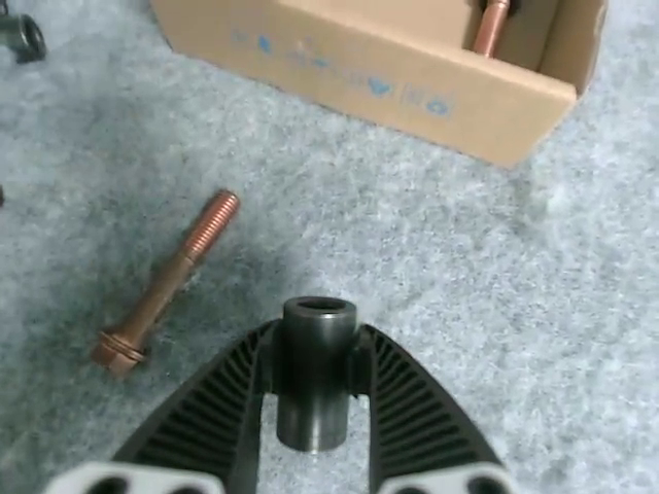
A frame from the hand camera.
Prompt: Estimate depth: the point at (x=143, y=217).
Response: I'd say 17.7 cm.

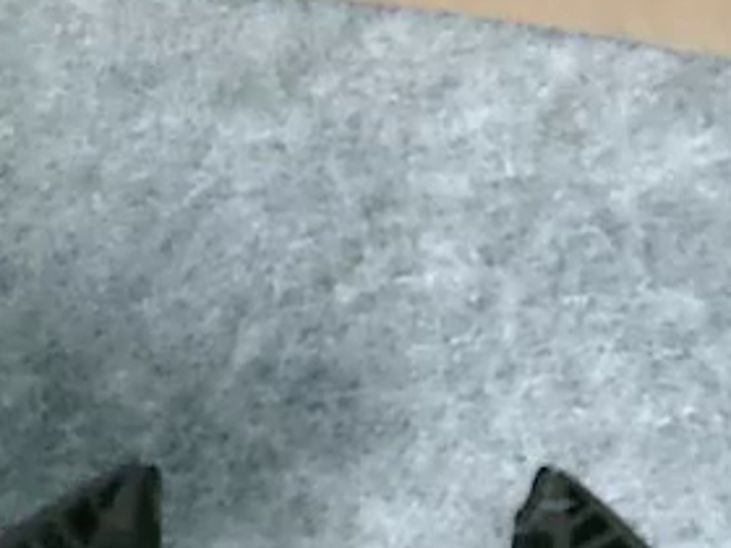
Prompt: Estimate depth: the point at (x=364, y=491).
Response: I'd say 16.1 cm.

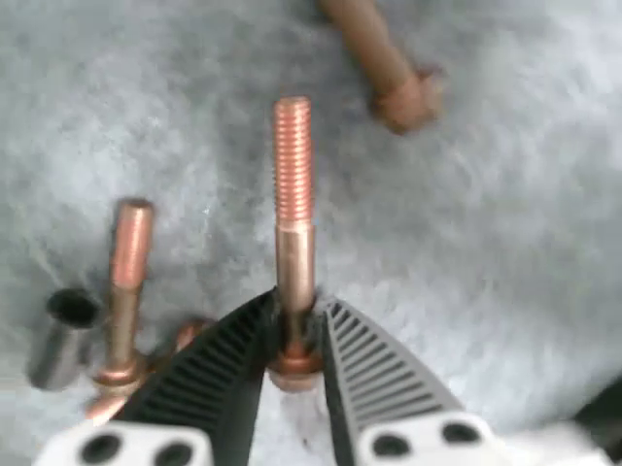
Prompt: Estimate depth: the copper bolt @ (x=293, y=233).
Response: I'd say 10.8 cm.

